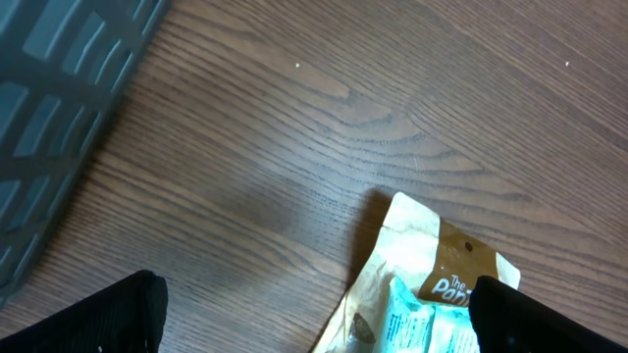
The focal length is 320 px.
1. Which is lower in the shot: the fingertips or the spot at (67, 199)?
The fingertips.
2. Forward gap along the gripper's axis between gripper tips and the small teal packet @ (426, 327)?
3.0 inches.
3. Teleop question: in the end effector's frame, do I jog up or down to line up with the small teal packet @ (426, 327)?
Down.
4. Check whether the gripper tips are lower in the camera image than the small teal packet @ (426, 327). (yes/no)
No.
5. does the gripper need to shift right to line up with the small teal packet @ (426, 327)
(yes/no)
Yes.
